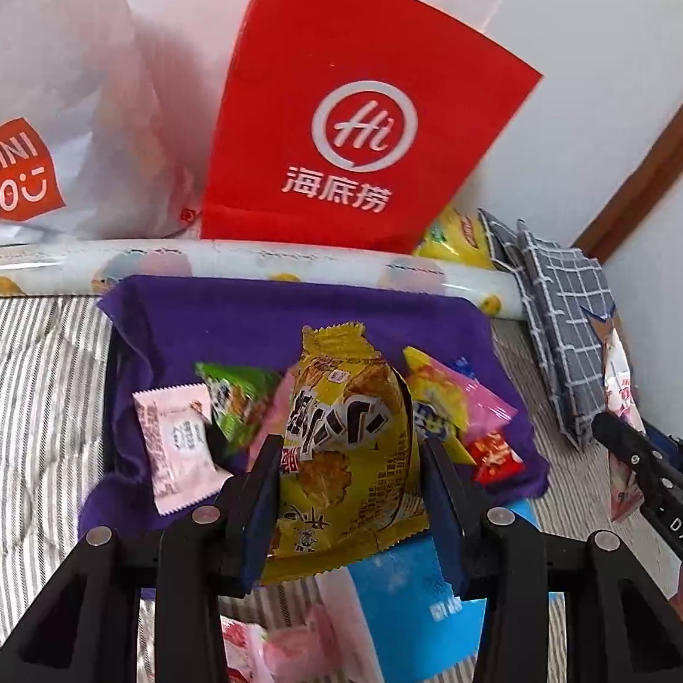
Input: From this camera angle, which side of the pink packet seen at (x=185, y=474) should you search to find the yellow snack packet seen at (x=351, y=499): right or left?
Output: right
Input: If the yellow snack packet seen at (x=351, y=499) tows the pink packet seen at (x=185, y=474) behind it, which way is the pair heading in the image, left or right?
Output: right
Input: Does `assert z(the pink packet seen at (x=185, y=474)) <= z(the yellow snack packet seen at (x=351, y=499))` pass, with z the distance along the camera's optical axis?
Output: no
